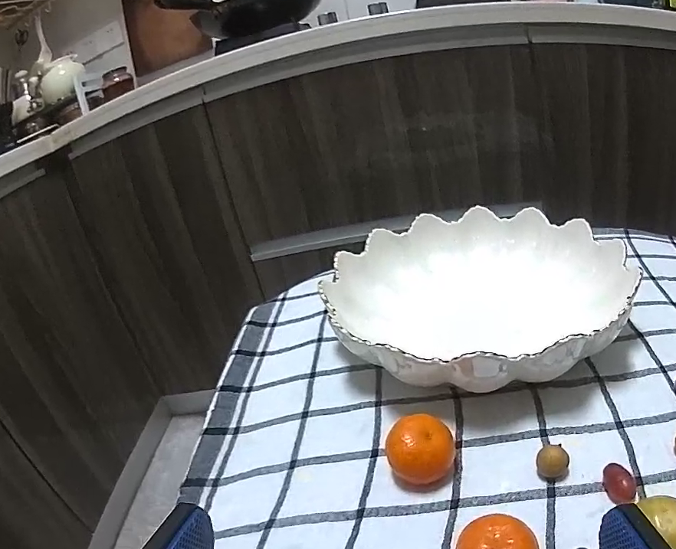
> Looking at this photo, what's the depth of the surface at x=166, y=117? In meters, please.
0.848 m
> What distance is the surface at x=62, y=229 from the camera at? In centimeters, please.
90.4 cm
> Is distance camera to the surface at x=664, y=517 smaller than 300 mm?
yes
